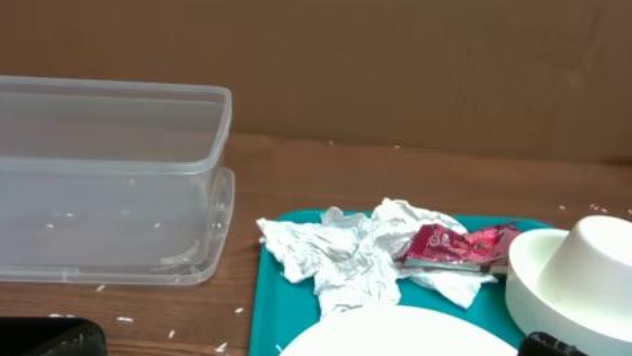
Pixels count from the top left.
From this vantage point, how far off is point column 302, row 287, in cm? 34.4 cm
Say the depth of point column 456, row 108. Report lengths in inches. 23.5 in
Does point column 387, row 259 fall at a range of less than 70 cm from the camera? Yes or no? yes
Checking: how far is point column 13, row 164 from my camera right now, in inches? 11.0 in
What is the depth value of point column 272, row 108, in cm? 60.0 cm
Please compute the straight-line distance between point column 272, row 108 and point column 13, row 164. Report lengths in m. 0.360 m
